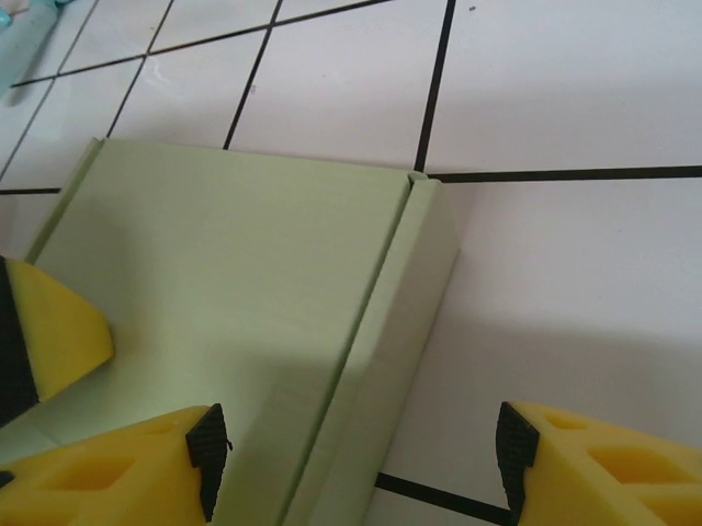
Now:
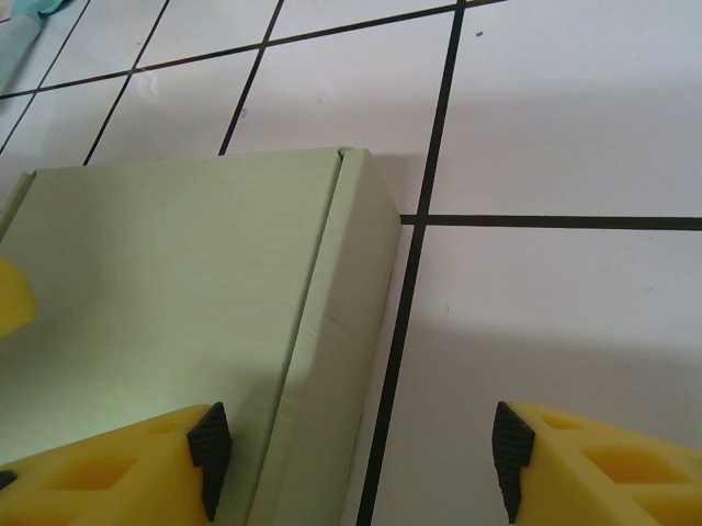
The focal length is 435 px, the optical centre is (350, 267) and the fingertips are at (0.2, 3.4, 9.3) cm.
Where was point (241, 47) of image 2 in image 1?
[250, 28]
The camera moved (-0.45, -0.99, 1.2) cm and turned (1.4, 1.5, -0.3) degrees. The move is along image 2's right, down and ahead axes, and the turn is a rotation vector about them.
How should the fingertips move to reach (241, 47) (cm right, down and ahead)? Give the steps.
Same point in image 1: (250, 28)
Lens distortion: small
Corrected for the turn = (250, 28) rotated by (-1.4, -1.5, 0.3) degrees = (241, 40)
Disparity in y = 40 - 47 = -7 px, too small to triangulate
Depth by eye ≈ 22.7 cm
Right of the camera = (x - centre x) × depth / focal length = (241 - 350) × 22.7 / 435 = -5.7 cm
Down from the camera = (y - centre y) × depth / focal length = (47 - 267) × 22.7 / 435 = -11.5 cm
From the fingertips = (right, down, depth) - fingertips = (-5.7, -11.5, 22.7) - (0.2, 3.4, 9.3) = (-5.9, -14.9, 13.4) cm
Would the fingertips close on that exact spot? no
